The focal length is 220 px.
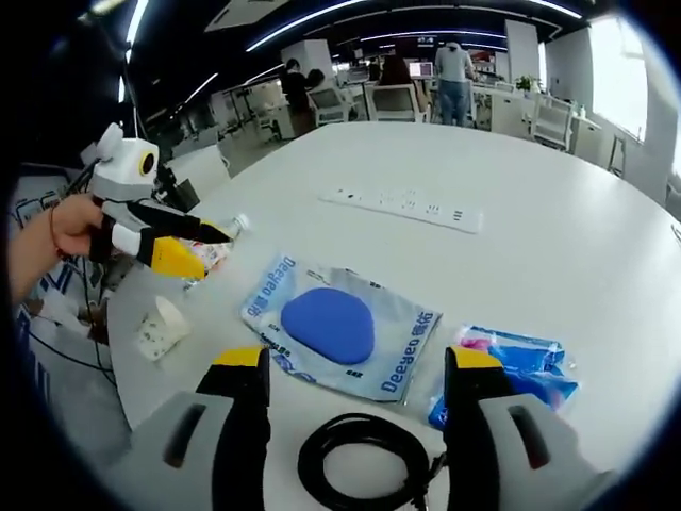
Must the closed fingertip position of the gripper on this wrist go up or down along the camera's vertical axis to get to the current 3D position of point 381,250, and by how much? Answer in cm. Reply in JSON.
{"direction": "up", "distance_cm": 5.0}

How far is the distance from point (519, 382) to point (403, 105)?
2.146 metres

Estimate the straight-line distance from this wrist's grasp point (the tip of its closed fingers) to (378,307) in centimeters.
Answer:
10.6

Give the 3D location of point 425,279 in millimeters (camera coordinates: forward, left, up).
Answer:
(256, -86, -39)

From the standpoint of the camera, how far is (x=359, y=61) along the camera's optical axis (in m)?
2.526

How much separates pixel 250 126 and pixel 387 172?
17.514 ft

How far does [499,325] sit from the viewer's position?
19.1 cm

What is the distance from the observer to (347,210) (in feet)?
1.275

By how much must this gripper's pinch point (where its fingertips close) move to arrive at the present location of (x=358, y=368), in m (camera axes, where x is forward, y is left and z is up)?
(0.059, 0.007, -0.058)

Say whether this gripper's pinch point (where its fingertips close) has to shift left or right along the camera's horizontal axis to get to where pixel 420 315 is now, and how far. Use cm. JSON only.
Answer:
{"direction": "right", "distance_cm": 5.8}

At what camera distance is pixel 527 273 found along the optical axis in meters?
0.225

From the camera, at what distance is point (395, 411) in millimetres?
157

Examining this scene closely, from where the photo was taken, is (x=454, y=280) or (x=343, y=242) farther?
(x=343, y=242)

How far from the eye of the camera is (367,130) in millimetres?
772

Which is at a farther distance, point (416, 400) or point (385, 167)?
point (385, 167)

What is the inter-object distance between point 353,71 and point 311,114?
3.210 ft

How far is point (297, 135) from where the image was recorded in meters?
3.660

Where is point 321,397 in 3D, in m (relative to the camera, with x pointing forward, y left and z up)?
(0.177, 0.029, -0.143)

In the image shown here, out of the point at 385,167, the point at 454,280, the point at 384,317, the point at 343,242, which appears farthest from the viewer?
the point at 385,167

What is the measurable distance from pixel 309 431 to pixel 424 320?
0.156 metres

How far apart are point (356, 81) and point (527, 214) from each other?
350.6cm

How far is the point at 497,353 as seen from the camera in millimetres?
159

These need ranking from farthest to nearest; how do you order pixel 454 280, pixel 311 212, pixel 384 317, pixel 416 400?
pixel 311 212
pixel 454 280
pixel 384 317
pixel 416 400

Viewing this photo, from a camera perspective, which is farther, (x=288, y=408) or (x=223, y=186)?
(x=223, y=186)

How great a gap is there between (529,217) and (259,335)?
1.453 feet

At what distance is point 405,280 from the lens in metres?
0.261

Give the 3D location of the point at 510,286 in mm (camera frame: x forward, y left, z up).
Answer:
(220, -189, -48)
